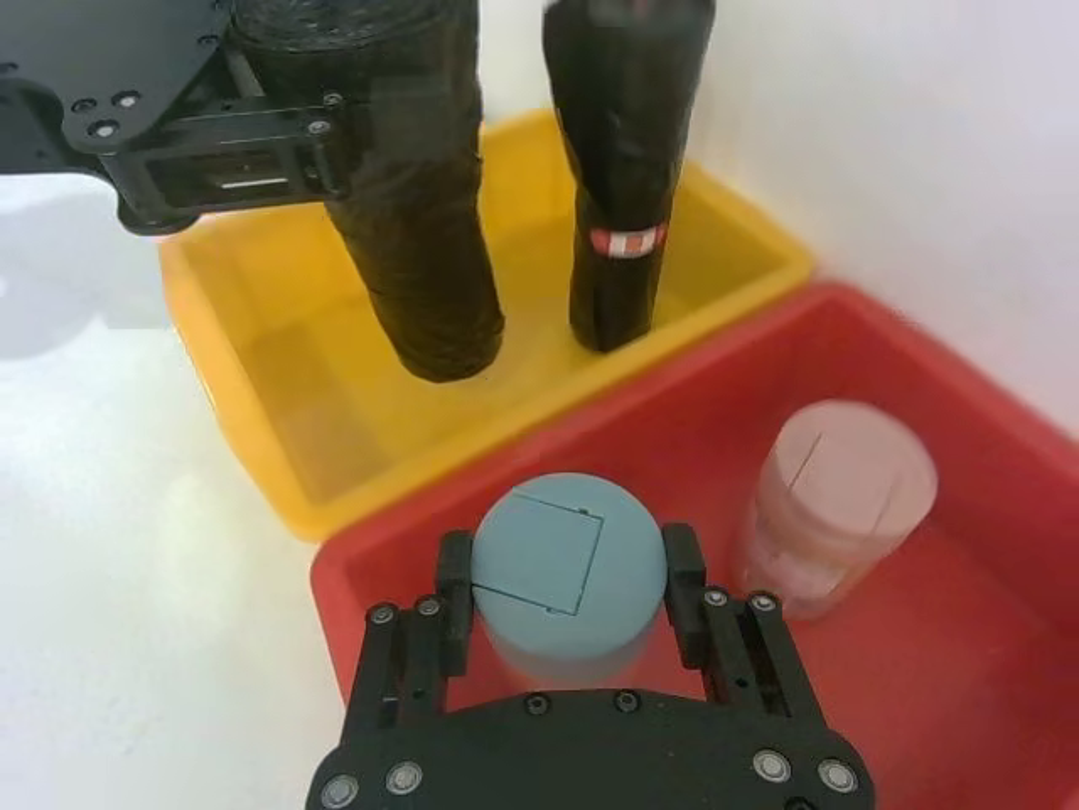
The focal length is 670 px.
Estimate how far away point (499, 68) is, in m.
0.442
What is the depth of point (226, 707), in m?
0.246
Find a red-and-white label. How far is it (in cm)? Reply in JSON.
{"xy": [638, 243], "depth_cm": 28.3}
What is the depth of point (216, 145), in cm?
14.4
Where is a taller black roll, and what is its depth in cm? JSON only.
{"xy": [398, 58], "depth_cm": 15.1}
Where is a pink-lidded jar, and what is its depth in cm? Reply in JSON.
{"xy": [848, 476], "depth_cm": 20.5}
